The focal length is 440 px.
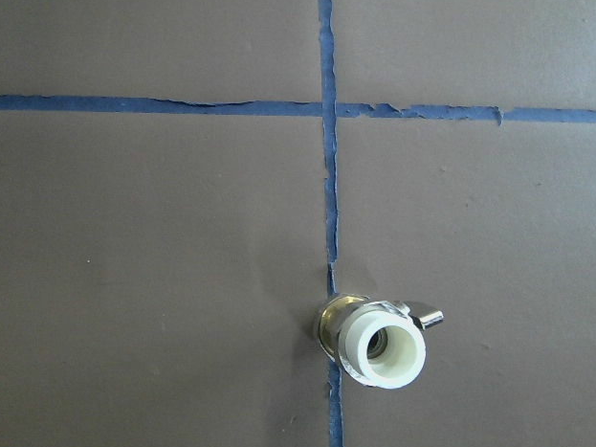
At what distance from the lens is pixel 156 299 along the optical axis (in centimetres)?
28.1

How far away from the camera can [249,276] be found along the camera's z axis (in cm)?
29.0

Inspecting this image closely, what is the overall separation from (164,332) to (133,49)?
7.25 inches

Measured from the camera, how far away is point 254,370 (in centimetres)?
28.6

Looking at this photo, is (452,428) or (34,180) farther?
(452,428)

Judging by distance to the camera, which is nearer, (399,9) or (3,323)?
(3,323)

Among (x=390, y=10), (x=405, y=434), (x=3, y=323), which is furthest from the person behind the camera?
(x=390, y=10)

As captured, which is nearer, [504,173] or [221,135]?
[221,135]

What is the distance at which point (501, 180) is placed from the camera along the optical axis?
320 millimetres

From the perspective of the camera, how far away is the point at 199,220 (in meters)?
0.29

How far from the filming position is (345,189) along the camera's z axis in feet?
0.99

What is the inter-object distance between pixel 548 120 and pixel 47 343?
0.37 metres

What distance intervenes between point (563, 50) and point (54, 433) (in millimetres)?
438

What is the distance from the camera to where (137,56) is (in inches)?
11.47

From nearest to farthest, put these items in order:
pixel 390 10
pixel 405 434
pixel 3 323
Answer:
pixel 3 323
pixel 405 434
pixel 390 10

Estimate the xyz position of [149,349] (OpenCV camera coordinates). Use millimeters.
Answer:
(-93, 79, 278)

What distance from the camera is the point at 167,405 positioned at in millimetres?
277

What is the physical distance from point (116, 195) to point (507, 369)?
0.29 metres

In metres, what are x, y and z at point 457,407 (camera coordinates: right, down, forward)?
(0.109, 0.125, 0.302)

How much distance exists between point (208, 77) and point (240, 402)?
0.698 feet

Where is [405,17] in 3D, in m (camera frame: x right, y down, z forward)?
(0.077, -0.147, 0.319)

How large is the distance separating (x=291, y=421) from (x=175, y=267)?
12.4cm

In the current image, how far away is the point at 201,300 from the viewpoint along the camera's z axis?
285mm
